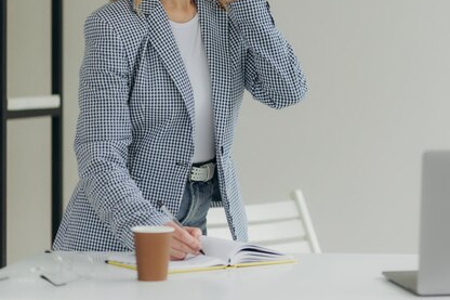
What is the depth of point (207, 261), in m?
3.339
